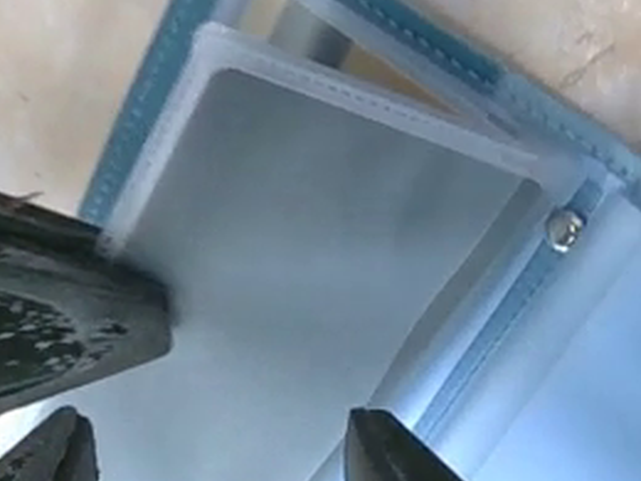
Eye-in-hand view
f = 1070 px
Where along the depth axis is the point at (587,423), counting from the camera, in centimetres? Use a full sentence.
=> Along the camera's viewing axis, the point at (587,423) is 17.8 centimeters out.
Is the point at (469,3) farther from the camera than the point at (247,109), or is it the other way around? Use a full sentence.
=> Given the point at (469,3) and the point at (247,109), the farther one from the lens is the point at (469,3).
Check if the point at (178,181) is closer to camera than the point at (119,33). Reply YES or NO.
=> YES.
What's the straight distance from the point at (119,33) over to the point at (538,235), in centimetres? Use a full sentence.
=> Going straight from the point at (119,33) to the point at (538,235) covers 9.0 centimeters.
Looking at this photo, what's the depth of the point at (292,201), in centimetres? Use a full sentence.
=> The depth of the point at (292,201) is 15.4 centimeters.
Distance of the point at (538,235) from the lens, in centimetres? Use a full sentence.
=> In camera coordinates, the point at (538,235) has a depth of 16.7 centimeters.
